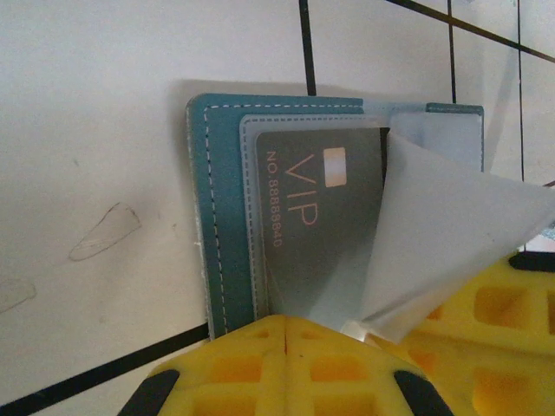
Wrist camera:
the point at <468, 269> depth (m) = 0.078
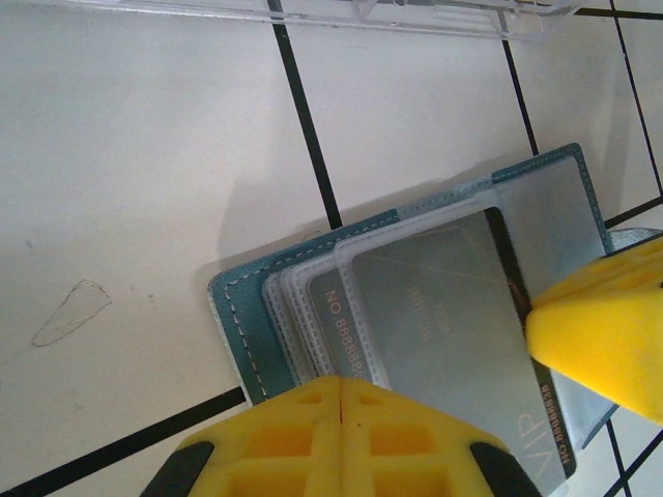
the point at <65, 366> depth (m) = 0.079
